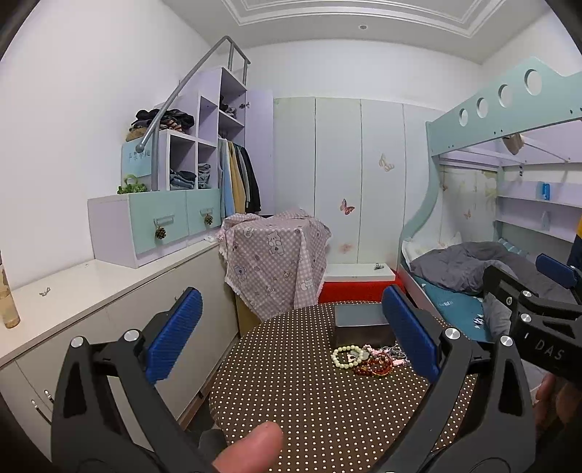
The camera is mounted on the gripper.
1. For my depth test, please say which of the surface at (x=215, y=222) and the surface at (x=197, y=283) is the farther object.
surface at (x=215, y=222)
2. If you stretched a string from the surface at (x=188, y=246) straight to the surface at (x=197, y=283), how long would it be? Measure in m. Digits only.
0.201
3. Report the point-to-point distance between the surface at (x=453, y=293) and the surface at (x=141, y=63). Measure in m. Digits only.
2.421
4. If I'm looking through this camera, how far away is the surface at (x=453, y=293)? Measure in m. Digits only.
1.080
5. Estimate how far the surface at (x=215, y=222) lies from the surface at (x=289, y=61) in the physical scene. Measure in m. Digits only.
1.647
